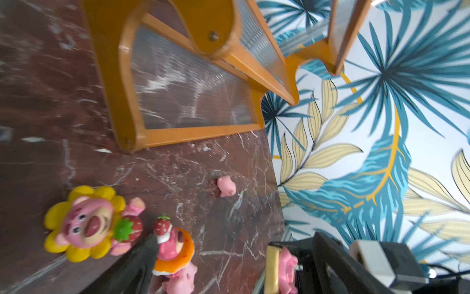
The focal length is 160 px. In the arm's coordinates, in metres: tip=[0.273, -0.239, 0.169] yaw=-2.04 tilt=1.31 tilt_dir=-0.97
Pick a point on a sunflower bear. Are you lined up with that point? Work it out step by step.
Sunflower bear: pixel (95, 226)
Spot straight below the gripper: (120, 244)
Error right in the picture ≈ -0.021 m
Error up in the picture ≈ 0.012 m
Picture right, in the arm's axes = (cos(yaw), sin(yaw)) = (cos(-2.04), sin(-2.04)) = (-0.452, -0.892)
Picture up, in the arm's axes = (-sin(yaw), cos(yaw)) = (0.892, -0.452)
Move = error right × picture right + error up × picture up = -0.021 × (-0.452, -0.892) + 0.012 × (0.892, -0.452) = (0.020, 0.013) m
Target = tip + move = (0.273, -0.239) + (0.020, 0.013) = (0.293, -0.226) m
Length of the move = √(0.020² + 0.013²) = 0.024 m
Lined up (within 0.02 m)? 0.024 ≥ 0.02, so no
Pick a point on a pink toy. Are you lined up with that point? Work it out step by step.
Pink toy: pixel (227, 187)
Spot straight below the gripper: (120, 244)
Error right in the picture ≈ 0.186 m
Error up in the picture ≈ 0.101 m
Picture right, in the arm's axes = (cos(yaw), sin(yaw)) = (cos(-2.04), sin(-2.04)) = (-0.452, -0.892)
Picture up, in the arm's axes = (-sin(yaw), cos(yaw)) = (0.892, -0.452)
Move = error right × picture right + error up × picture up = 0.186 × (-0.452, -0.892) + 0.101 × (0.892, -0.452) = (0.006, -0.212) m
Target = tip + move = (0.273, -0.239) + (0.006, -0.212) = (0.279, -0.451) m
Length of the move = √(0.006² + (-0.212)²) = 0.212 m
Lined up (within 0.02 m)? 0.212 ≥ 0.02, so no
